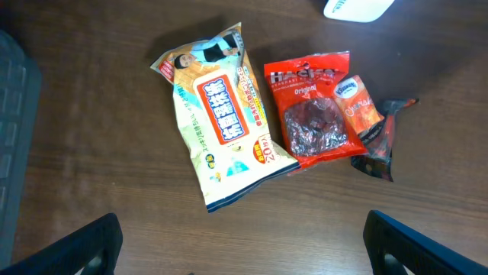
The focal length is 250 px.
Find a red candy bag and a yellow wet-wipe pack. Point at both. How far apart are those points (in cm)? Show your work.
Red candy bag: pixel (322, 140), depth ≈ 32.7 cm
Yellow wet-wipe pack: pixel (238, 157), depth ≈ 32.9 cm
Offset in the image plane ≈ 11.4 cm
Depth offset = 32.9 - 32.7 = 0.2 cm
Total distance = √(offset in the image plane² + depth offset²) = √(11.4² + 0.2²) = 11.4 cm
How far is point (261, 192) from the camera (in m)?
0.35
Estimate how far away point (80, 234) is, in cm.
7.4
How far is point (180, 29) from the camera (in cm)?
36.1
